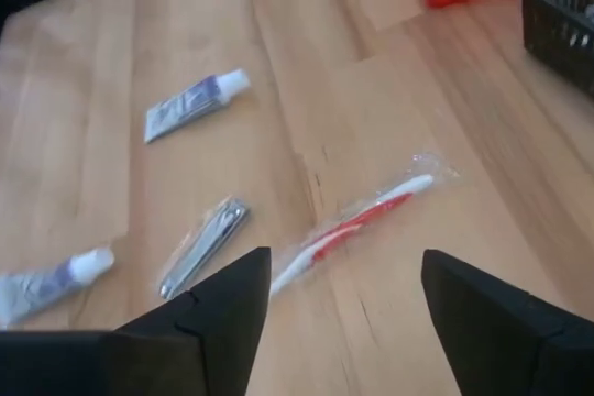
> How far does the hand need to go straight ahead to be even with the white cap at (92, 263) (millimetres)? Roughly is fine.
about 113 millimeters
> For the fingers to point straight at the white cap at (92, 263), how much horizontal and vertical travel is needed (millimetres)? Roughly is fine.
164 millimeters to the left, 68 millimeters down
> Relative to the gripper, where exactly is the white tube at (23, 292): left/right, above/below, ahead/behind (millimetres)? Roughly is fine.
216 millimeters to the left, 90 millimeters down, 111 millimeters forward
